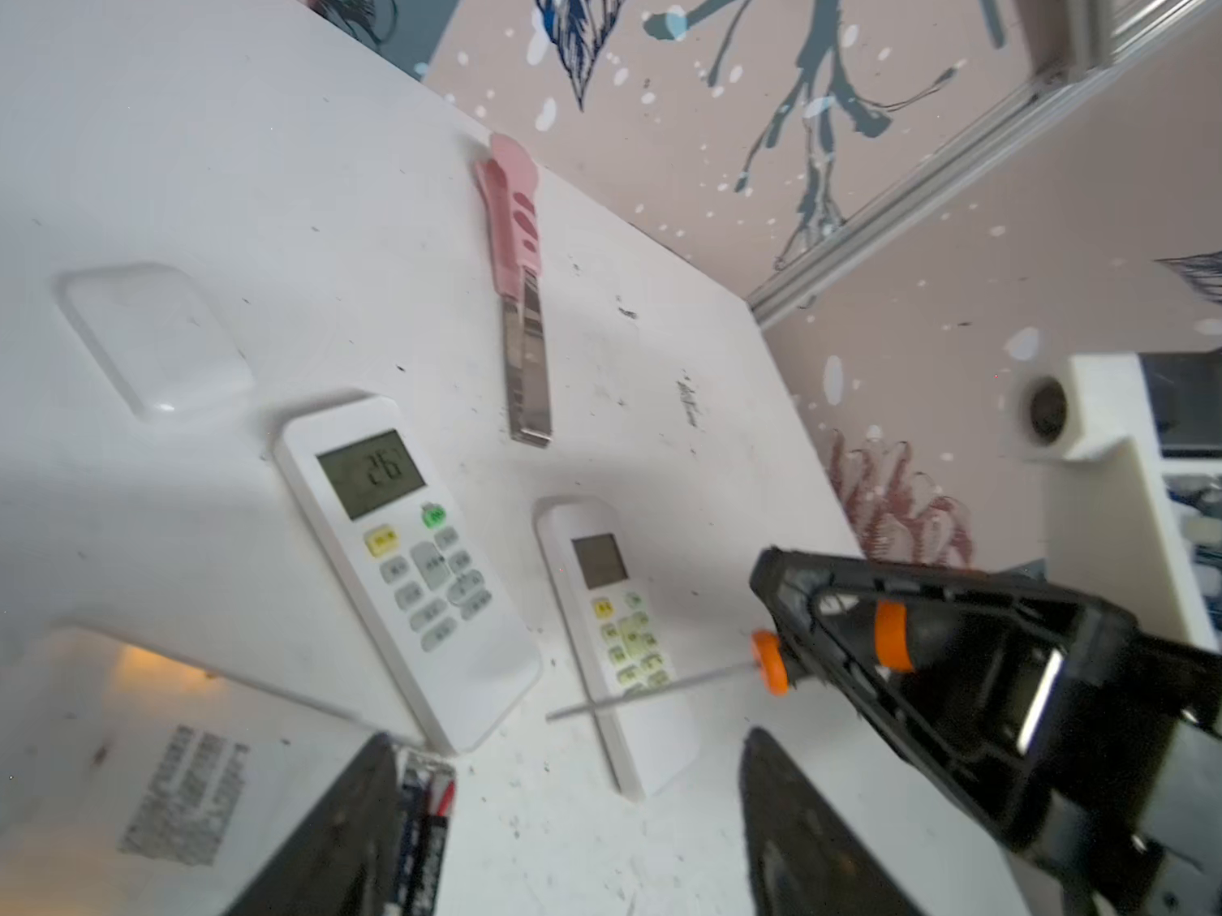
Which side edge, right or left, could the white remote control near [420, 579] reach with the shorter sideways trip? Left.
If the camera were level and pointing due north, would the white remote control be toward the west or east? West.
